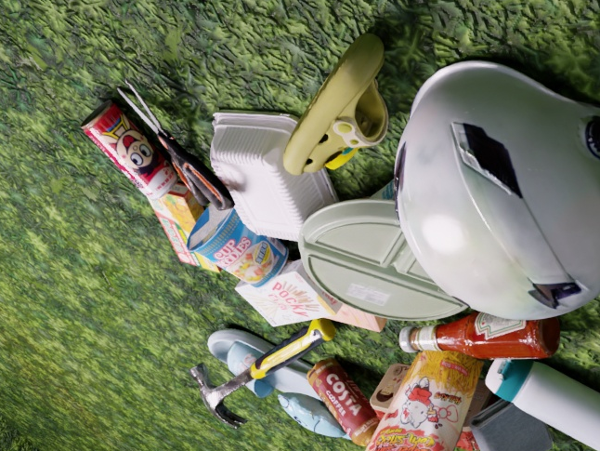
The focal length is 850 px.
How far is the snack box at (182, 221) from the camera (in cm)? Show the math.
Edge pixels: (174, 185), (218, 272)
True span ≈ 14.0 cm
Span in pixels = √((218 - 174)² + (272 - 185)²) = 97 px
Depth = focal length × true span / span in pixels = 850 × 14.0 / 97 = 122.7 cm
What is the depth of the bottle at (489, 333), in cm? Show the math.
Edge pixels: (400, 331), (558, 341)
True span ≈ 19.3 cm
Span in pixels = √((558 - 400)² + (341 - 331)²) = 158 px
Depth = focal length × true span / span in pixels = 850 × 19.3 / 158 = 103.8 cm
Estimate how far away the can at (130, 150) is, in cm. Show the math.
Edge pixels: (94, 112), (170, 190)
True span ≈ 14.2 cm
Span in pixels = √((170 - 94)² + (190 - 112)²) = 109 px
Depth = focal length × true span / span in pixels = 850 × 14.2 / 109 = 110.7 cm
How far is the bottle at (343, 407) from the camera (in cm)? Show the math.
Edge pixels: (316, 362), (371, 438)
True span ≈ 14.3 cm
Span in pixels = √((371 - 316)² + (438 - 362)²) = 94 px
Depth = focal length × true span / span in pixels = 850 × 14.3 / 94 = 129.3 cm
